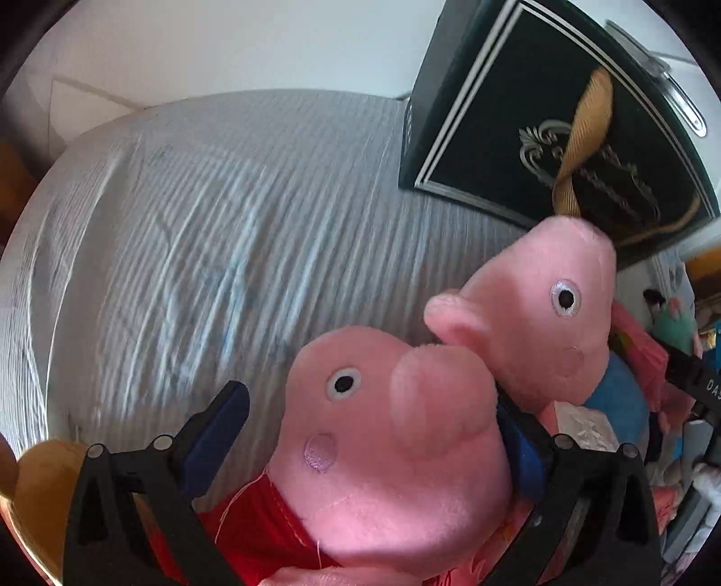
<question>How far from the camera would you say the grey striped cloth near x=203, y=234 is?
(A) 48.4 cm
(B) 16.9 cm
(C) 28.6 cm</question>
<answer>B</answer>
<question>More than 10 cm between the camera and the surface at x=323, y=76?
(A) No
(B) Yes</question>
<answer>B</answer>
<question>Roughly how far is the surface at x=406, y=238 from the grey striped cloth near x=203, y=234 in the actual scene?
(A) 68.3 cm
(B) 31.5 cm
(C) 14.6 cm
(D) 6.7 cm</question>
<answer>C</answer>
<question>does the camera sit more than 10 cm from the surface at x=269, y=354
(A) Yes
(B) No</question>
<answer>A</answer>
<question>How much distance lies between the surface at x=280, y=409 and the surface at x=269, y=354, point to point?
(A) 0.8 cm
(B) 3.3 cm
(C) 1.6 cm
(D) 7.0 cm</question>
<answer>B</answer>
